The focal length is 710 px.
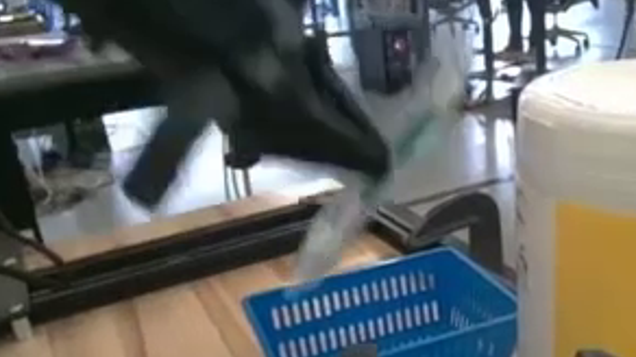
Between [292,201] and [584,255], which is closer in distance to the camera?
[584,255]

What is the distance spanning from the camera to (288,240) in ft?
2.214

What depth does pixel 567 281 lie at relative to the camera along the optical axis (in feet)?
0.717

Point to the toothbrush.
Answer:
[353,203]

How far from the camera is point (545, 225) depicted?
222 mm

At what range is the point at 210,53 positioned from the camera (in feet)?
1.048

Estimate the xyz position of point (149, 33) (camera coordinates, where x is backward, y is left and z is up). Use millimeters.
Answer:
(-324, 70, 61)

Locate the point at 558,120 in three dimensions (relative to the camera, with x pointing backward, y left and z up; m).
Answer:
(-0.211, -0.073, 0.018)

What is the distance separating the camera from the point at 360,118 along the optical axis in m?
0.355

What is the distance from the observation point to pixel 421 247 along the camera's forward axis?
59.6 centimetres

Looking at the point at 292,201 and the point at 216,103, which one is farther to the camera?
the point at 292,201

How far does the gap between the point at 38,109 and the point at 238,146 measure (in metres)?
0.661

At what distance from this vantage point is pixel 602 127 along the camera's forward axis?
0.199 meters

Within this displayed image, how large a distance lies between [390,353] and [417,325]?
0.106m

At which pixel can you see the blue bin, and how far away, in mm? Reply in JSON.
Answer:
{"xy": [386, 325], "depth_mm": 496}

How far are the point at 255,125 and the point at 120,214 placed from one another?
2948 millimetres

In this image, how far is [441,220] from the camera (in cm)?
60.7

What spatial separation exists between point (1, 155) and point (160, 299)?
40.8 cm
